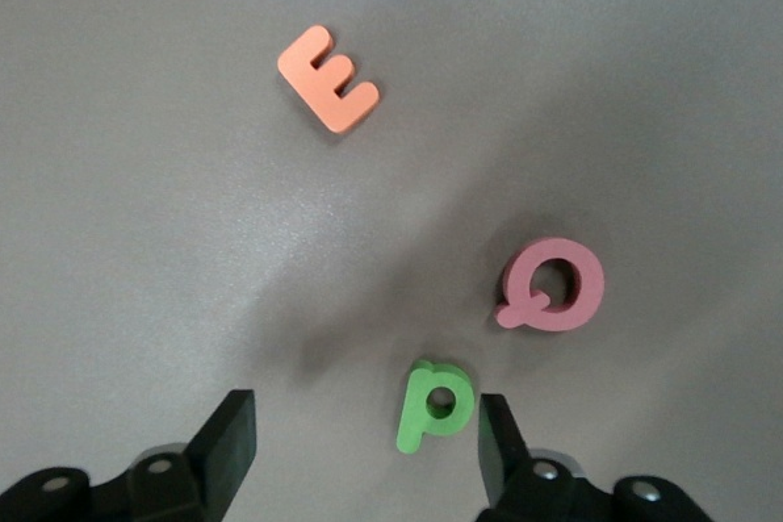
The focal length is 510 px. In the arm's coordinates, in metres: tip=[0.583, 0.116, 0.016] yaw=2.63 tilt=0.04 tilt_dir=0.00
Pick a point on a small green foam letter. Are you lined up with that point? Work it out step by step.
Small green foam letter: at (427, 414)
Going straight down, the gripper lands at: (371, 401)
Error right in the image ≈ 0.020 m
Error up in the image ≈ -0.003 m
Image right, in the arm's axes = (cos(yaw), sin(yaw)) = (cos(2.63), sin(2.63)) = (-0.872, 0.490)
Image up, in the arm's axes = (-sin(yaw), cos(yaw)) = (-0.490, -0.872)
Move = error right × image right + error up × image up = 0.020 × (-0.872, 0.490) + (-0.003) × (-0.490, -0.872) = (-0.016, 0.012) m
Target = tip + move = (0.583, 0.116) + (-0.016, 0.012) = (0.567, 0.128) m
Length of the move = √((-0.016)² + 0.012²) = 0.02000 m
Lined up (within 0.02 m)? 0.02000 ≥ 0.02, so no
